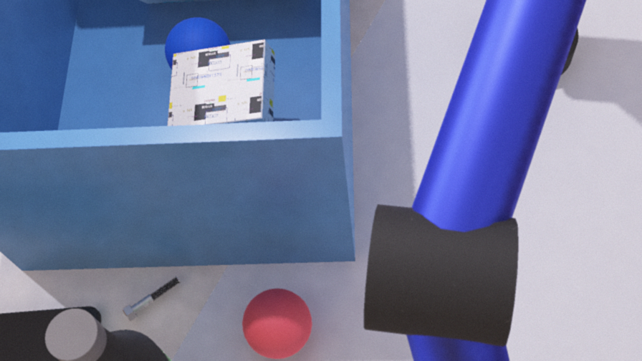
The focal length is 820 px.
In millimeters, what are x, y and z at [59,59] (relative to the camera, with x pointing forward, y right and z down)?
(809, -258, -119)

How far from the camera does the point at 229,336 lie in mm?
697

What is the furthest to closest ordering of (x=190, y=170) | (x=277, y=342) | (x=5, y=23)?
(x=5, y=23)
(x=277, y=342)
(x=190, y=170)

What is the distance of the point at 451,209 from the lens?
382mm

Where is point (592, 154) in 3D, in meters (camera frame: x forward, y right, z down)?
(0.748, 0.247, -0.024)

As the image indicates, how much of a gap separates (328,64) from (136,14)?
14.93 inches

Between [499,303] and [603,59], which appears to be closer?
[499,303]

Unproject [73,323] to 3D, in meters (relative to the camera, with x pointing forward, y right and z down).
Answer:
(0.468, -0.141, 0.082)

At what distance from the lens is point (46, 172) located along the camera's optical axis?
56.7cm

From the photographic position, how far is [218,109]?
684 mm

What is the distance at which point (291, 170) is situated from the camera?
563 mm

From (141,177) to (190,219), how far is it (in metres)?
0.076

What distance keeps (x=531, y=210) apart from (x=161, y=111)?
14.26 inches

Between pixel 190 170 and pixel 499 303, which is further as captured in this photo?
pixel 190 170

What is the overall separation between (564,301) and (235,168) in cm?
31.2

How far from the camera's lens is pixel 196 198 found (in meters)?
0.603

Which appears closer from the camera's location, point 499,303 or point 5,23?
point 499,303

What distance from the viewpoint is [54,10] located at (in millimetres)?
803

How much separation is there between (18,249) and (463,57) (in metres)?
0.448

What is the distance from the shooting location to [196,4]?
2.810 feet

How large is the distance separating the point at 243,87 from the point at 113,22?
244 mm

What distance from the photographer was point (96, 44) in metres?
0.843

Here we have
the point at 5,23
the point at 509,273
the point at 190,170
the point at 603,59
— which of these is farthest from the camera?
the point at 603,59
